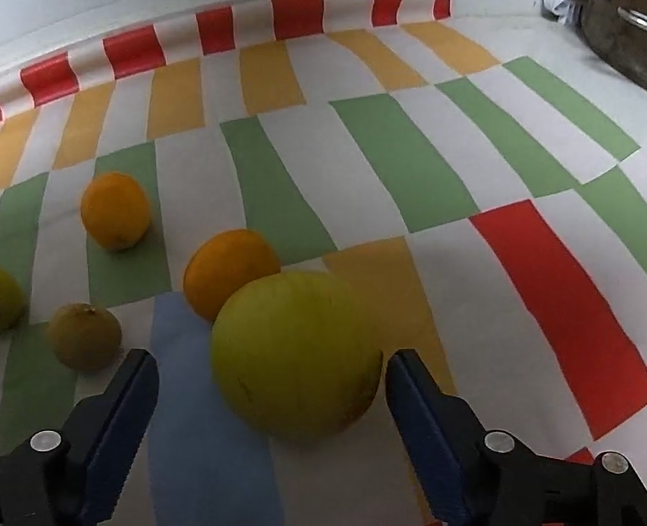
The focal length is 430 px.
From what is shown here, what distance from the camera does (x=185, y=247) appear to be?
18.2cm

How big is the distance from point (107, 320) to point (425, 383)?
0.110 meters

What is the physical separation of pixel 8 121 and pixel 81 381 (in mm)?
270

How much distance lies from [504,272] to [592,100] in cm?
15.6

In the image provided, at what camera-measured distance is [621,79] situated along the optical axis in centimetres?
28.9

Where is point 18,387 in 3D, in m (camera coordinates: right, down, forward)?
(-0.121, 0.053, 0.137)

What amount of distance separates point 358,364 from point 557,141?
19.3 cm

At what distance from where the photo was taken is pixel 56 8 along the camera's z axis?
0.249 m

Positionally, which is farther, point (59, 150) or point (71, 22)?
point (71, 22)

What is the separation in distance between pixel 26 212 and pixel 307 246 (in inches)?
6.44

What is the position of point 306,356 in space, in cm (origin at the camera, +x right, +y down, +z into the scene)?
(-0.4, 2.3, 10.5)

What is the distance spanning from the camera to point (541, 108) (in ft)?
0.765

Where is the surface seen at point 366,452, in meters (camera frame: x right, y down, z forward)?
(0.015, 0.060, 0.126)

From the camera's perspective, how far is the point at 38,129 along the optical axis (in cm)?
25.9

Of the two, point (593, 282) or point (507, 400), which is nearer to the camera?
point (507, 400)

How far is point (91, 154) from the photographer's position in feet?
0.758

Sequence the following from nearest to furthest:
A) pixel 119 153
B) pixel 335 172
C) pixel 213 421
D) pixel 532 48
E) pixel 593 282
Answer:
pixel 213 421, pixel 593 282, pixel 335 172, pixel 119 153, pixel 532 48

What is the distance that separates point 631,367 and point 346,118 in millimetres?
197

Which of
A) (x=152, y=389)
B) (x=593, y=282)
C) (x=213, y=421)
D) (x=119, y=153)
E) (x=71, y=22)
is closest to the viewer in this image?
(x=152, y=389)

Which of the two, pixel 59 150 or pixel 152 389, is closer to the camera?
pixel 152 389

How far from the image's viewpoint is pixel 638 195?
0.603 ft

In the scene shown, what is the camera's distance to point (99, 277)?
17.2cm

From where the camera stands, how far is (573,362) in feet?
0.462
